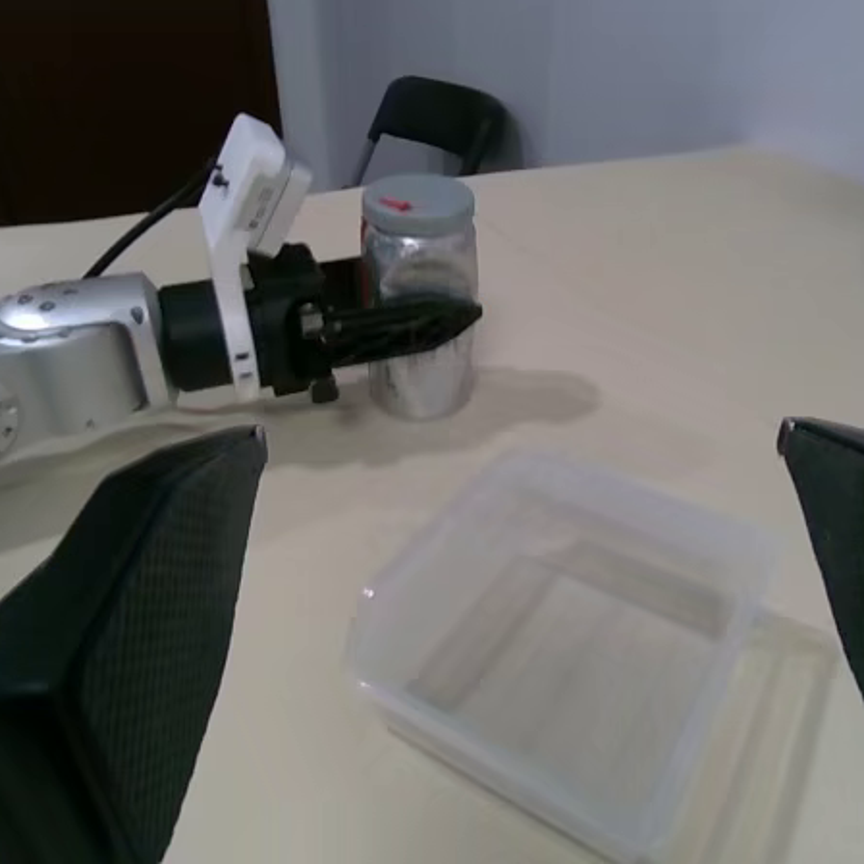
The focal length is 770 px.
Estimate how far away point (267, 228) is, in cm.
30.9
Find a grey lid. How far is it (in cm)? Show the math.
Pixel: (423, 207)
Edges: (363, 204), (473, 204)
Span in pixels = 473 − 363 = 110 px
Physical span ≈ 5.0 cm
Depth = focal length × physical span / span in pixels = 770 × 5.0 / 110 = 35.0 cm
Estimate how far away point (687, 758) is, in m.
0.238
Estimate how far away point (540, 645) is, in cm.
27.9
